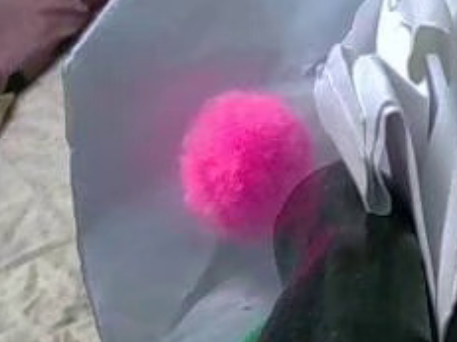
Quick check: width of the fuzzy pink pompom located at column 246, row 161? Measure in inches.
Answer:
0.7 inches
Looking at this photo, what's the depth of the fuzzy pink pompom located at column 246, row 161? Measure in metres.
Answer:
0.110 metres
